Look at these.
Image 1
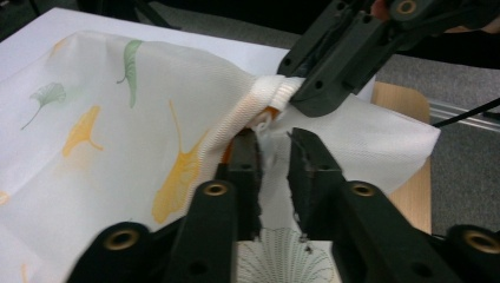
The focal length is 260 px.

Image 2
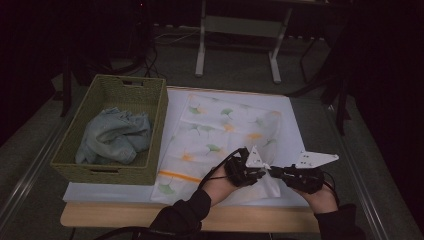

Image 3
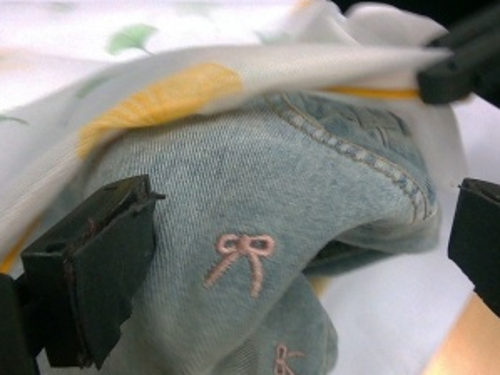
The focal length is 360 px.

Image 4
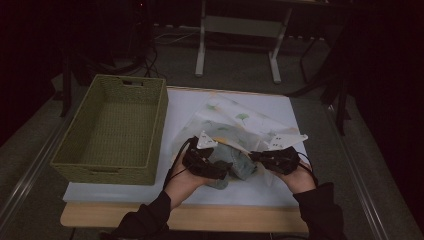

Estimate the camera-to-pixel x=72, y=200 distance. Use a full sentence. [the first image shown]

From where the picture was taken, pixel x=72, y=200 is about 21.6 centimetres away.

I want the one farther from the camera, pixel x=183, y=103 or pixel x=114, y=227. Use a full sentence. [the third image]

Between pixel x=183, y=103 and pixel x=114, y=227, the more distant from the lens is pixel x=183, y=103.

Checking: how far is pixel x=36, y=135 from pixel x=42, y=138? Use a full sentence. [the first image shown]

A straight line from pixel x=36, y=135 to pixel x=42, y=138 would be 1.0 centimetres long.

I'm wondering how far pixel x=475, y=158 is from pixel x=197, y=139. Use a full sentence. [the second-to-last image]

The straight-line distance between pixel x=197, y=139 and pixel x=475, y=158 is 30.1 centimetres.

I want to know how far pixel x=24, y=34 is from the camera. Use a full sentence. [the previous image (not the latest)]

The estimated depth of pixel x=24, y=34 from the camera is 33.0 centimetres.

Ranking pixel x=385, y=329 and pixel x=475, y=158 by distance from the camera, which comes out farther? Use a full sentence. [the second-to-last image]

Of the two, pixel x=385, y=329 and pixel x=475, y=158, the farther is pixel x=475, y=158.

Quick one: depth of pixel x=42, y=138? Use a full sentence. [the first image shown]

The camera is separated from pixel x=42, y=138 by 25.4 centimetres.

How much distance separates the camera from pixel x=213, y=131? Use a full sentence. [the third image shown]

From the lens, pixel x=213, y=131 is about 9.9 centimetres away.

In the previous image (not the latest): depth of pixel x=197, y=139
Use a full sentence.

Measured from the camera, pixel x=197, y=139 is 9.9 centimetres away.

